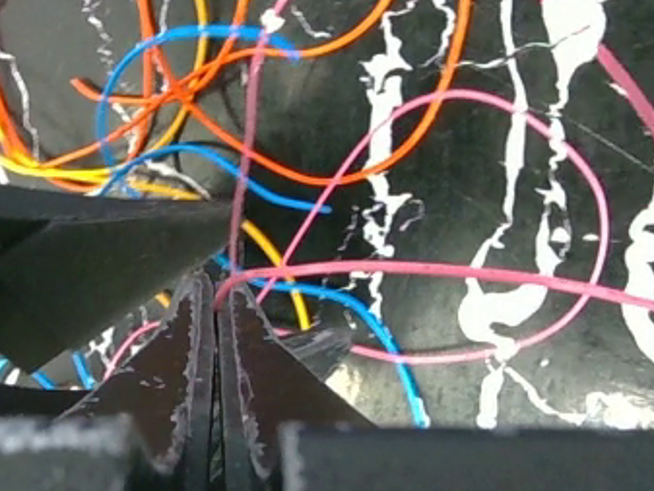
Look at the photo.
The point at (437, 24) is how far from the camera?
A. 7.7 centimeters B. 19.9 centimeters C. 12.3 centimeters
B
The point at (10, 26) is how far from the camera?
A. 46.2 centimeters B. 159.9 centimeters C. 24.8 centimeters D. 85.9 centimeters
C
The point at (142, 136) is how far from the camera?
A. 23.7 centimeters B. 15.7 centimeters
A
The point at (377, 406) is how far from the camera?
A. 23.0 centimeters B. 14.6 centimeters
A
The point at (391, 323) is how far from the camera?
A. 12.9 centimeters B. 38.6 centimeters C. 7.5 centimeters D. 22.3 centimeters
D
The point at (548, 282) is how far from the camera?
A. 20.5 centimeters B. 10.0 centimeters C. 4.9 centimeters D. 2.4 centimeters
A
